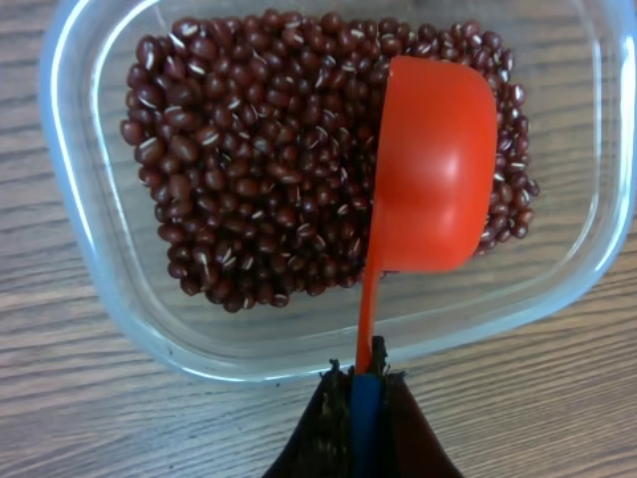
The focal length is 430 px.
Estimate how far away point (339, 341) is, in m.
0.205
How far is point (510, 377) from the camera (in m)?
0.236
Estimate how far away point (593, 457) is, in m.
0.267
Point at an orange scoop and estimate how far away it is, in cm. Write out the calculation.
Location: (439, 117)
Endpoints: (373, 213), (482, 225)
Span in pixels = √((482 − 373)² + (225 − 213)²) = 110 px
Physical span ≈ 3.0 cm
Depth = focal length × physical span ÷ span in pixels = 430 × 3.0 ÷ 110 = 11.7 cm
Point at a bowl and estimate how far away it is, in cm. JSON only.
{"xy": [572, 37], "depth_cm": 19.8}
